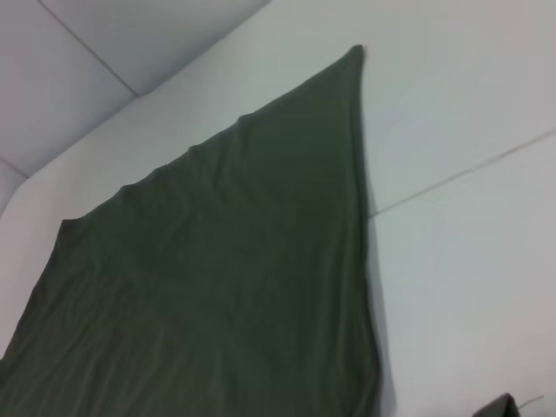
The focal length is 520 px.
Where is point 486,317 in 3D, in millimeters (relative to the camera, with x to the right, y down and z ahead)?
(112, 59, 294)

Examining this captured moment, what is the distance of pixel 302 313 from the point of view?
0.381m

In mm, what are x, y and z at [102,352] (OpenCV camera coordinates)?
(-179, 140, 525)

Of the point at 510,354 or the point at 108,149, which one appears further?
the point at 108,149

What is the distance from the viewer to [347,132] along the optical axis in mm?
494

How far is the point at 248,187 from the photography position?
1.795ft

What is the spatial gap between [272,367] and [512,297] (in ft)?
0.537

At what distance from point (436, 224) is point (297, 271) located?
0.378 feet

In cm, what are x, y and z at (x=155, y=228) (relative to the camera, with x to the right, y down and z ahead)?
(-15.0, 2.2, 62.3)

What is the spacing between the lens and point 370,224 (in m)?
0.397

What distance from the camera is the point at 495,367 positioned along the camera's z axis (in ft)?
0.898

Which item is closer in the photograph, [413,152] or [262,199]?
[413,152]

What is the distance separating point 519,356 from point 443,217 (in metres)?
0.112

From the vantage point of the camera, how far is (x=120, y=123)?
100.6cm

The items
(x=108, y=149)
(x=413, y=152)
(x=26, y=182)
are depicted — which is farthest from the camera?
(x=26, y=182)

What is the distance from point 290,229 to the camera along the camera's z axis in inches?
17.92

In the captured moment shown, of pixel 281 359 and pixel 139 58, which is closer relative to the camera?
pixel 281 359

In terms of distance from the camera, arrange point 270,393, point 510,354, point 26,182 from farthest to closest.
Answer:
point 26,182
point 270,393
point 510,354

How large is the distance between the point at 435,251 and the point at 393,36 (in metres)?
0.299

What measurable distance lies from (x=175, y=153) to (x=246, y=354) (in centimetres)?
41.4

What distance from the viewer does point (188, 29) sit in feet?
3.070

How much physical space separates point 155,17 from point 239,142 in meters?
0.428

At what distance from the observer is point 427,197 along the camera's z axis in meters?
0.379
